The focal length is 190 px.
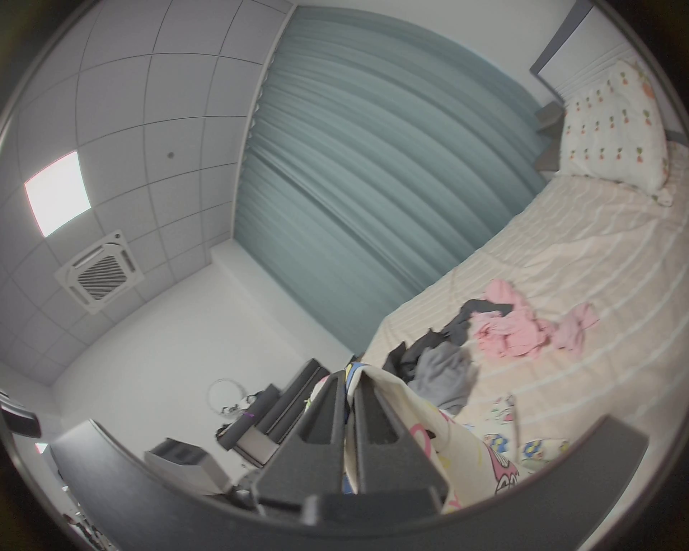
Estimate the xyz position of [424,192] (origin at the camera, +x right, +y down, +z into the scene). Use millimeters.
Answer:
(600, -624, 1246)

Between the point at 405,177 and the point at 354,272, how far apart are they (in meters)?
1.055

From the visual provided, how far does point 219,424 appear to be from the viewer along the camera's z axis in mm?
1693

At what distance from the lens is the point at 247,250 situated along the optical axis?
2.866 meters

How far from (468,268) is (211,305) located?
3.246 metres

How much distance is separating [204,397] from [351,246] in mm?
2667

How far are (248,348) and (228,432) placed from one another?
1188 mm

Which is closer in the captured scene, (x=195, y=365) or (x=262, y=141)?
(x=262, y=141)

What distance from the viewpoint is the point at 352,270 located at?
6.445 ft

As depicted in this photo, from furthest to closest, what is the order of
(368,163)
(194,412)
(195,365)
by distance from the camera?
(195,365)
(194,412)
(368,163)

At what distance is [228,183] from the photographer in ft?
6.769

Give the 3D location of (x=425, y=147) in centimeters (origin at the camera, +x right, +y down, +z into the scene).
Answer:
(57.1, -90.0, 108.0)

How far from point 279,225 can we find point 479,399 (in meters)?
2.366

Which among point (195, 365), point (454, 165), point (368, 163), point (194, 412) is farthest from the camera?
point (195, 365)

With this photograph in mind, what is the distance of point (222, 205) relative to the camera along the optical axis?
226.4 centimetres

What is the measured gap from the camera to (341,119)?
1229 millimetres

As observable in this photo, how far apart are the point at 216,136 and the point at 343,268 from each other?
80.36 inches

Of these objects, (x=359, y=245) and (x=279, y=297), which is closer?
(x=359, y=245)

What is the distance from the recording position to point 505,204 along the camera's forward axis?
986mm

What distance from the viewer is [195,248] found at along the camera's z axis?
2.349 metres

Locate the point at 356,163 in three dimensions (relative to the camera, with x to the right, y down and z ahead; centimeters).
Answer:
(10.6, -92.5, 137.9)

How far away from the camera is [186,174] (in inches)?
58.17

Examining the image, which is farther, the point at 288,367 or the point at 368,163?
the point at 288,367
